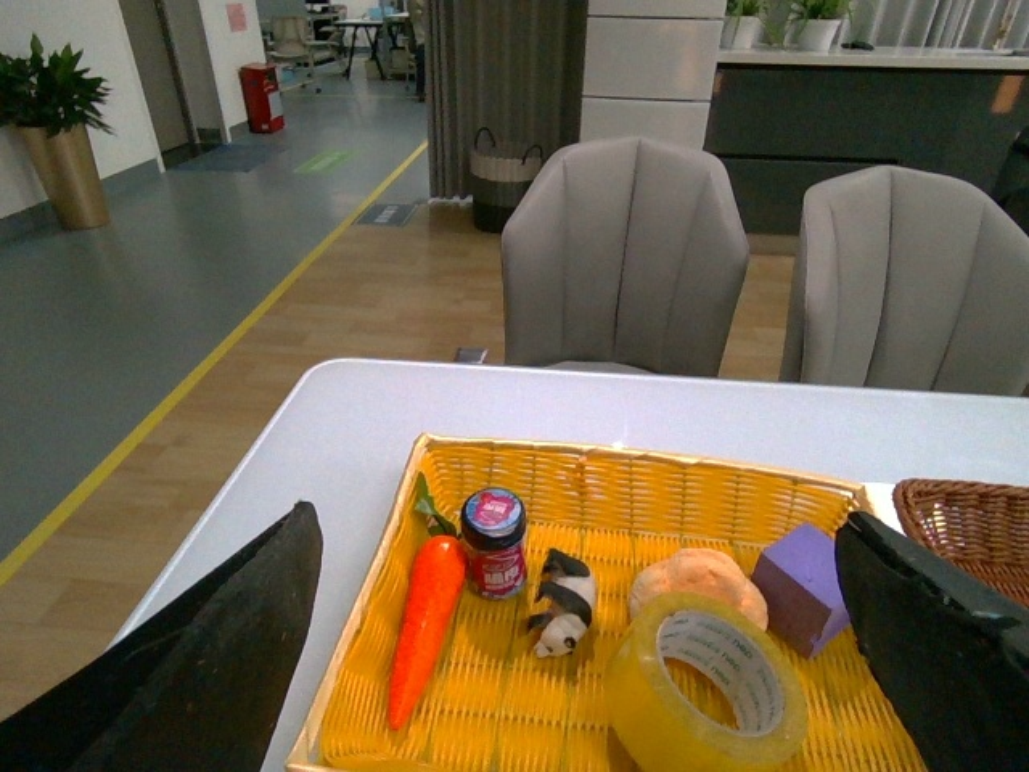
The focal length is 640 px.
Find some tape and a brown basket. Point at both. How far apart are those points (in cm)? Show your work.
Tape: at (666, 735), depth ~ 34.5 cm
Brown basket: at (973, 523), depth ~ 53.1 cm
Gap in the image plane ~ 31.2 cm
Depth gap = 53.1 - 34.5 = 18.6 cm
Straight-line distance = sqrt(gap in the image plane**2 + depth gap**2) = sqrt(31.2**2 + 18.6**2) = 36.3 cm
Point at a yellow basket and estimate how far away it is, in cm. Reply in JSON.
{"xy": [502, 708], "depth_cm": 41.7}
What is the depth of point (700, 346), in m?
1.046
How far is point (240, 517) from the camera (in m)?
0.594
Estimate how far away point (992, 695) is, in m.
0.071
